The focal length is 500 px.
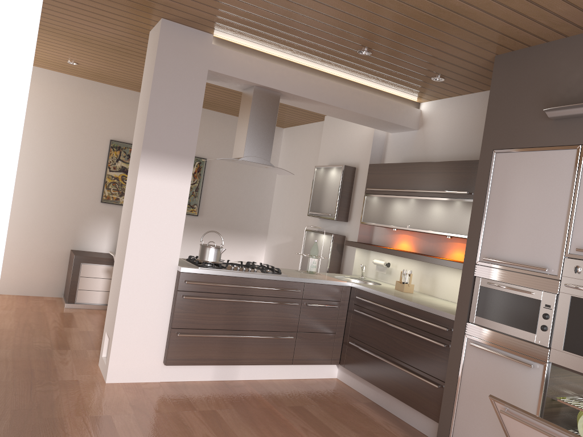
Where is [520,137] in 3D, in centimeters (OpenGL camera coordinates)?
(144, 50, -316)

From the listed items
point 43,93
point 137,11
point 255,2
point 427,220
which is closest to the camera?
point 255,2

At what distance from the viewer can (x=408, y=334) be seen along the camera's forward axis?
3.85 metres

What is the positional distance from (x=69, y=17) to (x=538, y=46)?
3444 mm

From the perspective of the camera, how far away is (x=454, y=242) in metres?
4.31

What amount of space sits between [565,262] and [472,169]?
1.21 metres

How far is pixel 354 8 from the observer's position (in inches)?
119

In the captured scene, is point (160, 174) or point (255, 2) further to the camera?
point (160, 174)

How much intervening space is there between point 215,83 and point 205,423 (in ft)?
8.76

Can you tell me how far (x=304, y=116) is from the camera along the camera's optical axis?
21.0 feet

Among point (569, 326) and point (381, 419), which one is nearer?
point (569, 326)

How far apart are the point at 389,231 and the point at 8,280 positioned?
4441 millimetres

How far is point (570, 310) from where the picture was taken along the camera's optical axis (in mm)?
2740

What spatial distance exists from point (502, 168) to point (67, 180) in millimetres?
5019

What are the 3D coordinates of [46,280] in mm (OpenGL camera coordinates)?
(-2975, -757, -6129)

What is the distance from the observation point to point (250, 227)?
7.35 m

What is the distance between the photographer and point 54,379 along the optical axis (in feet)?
11.9

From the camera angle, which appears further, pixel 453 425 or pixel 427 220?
pixel 427 220

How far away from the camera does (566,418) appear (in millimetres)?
2920

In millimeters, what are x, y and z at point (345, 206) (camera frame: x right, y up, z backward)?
(586, 126, -5444)

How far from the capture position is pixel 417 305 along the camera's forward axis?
3.81 meters

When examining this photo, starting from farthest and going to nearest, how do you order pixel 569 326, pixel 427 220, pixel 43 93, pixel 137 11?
pixel 43 93 > pixel 427 220 > pixel 137 11 > pixel 569 326

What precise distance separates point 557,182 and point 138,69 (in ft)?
13.7
